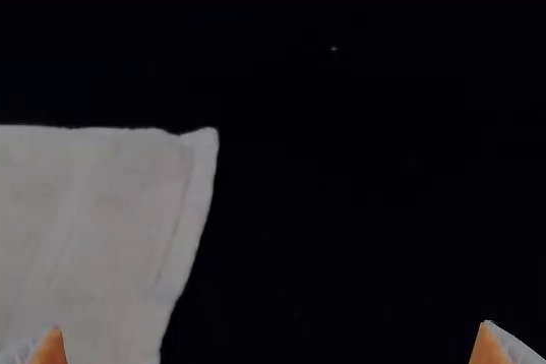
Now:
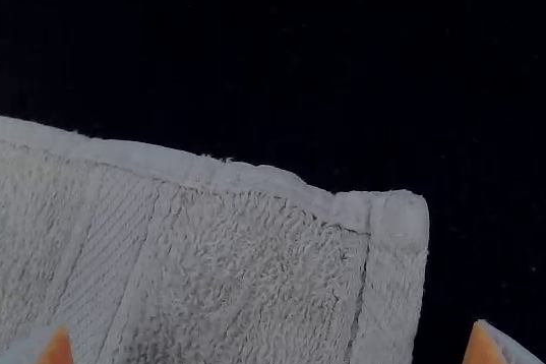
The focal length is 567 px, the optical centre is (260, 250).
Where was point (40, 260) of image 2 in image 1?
[48, 183]
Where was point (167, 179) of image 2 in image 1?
[108, 141]
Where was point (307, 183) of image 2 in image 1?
[169, 134]
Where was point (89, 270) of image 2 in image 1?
[74, 182]
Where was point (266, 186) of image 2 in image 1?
[152, 138]
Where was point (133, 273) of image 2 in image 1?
[95, 178]
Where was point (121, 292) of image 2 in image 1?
[89, 187]
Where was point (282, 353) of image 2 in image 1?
[160, 197]
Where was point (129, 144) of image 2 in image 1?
[90, 130]
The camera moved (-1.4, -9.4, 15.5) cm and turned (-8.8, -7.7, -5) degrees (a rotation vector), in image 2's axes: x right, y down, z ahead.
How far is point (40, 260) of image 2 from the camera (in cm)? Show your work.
Match in image 1: (48, 183)
Lens distortion: too large to triangulate
Depth ≈ 14.2 cm
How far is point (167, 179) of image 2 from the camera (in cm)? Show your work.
Match in image 1: (108, 141)
Lens distortion: too large to triangulate
Depth ≈ 14.2 cm
